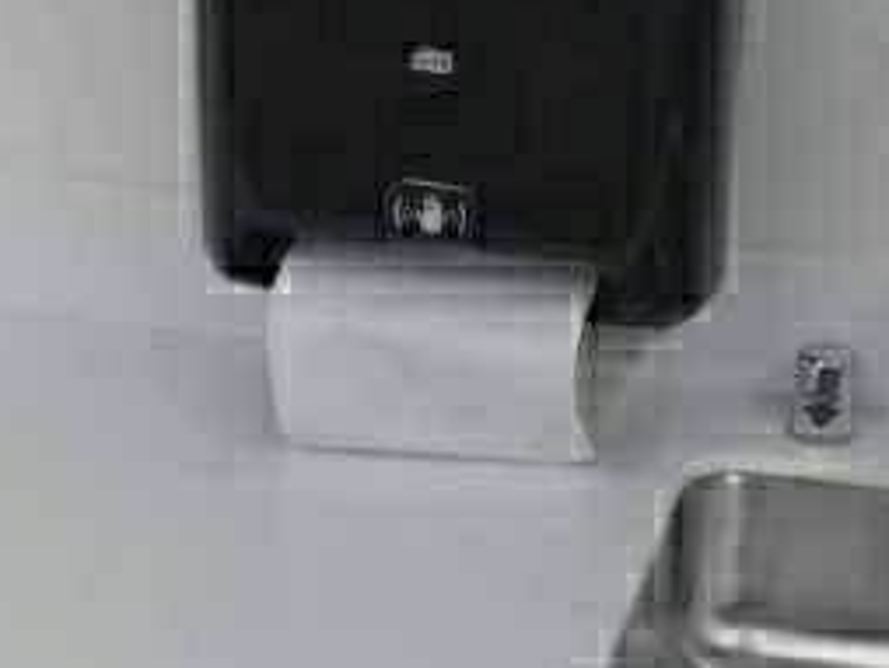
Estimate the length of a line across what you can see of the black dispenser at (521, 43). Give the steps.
True span ≈ 28.9 cm
Endpoints: (201, 43), (733, 43)
Span in pixels = 733 - 201 = 532 px
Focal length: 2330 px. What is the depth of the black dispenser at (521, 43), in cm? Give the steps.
Depth = focal length * true span / span in pixels = 2330 * 28.9 / 532 = 126.6 cm
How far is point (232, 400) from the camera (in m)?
1.416
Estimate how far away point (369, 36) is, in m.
1.244
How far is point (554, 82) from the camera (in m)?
1.240
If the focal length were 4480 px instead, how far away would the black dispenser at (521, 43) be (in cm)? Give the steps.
Depth = focal length * true span / span in pixels = 4480 * 28.9 / 532 = 243.4 cm
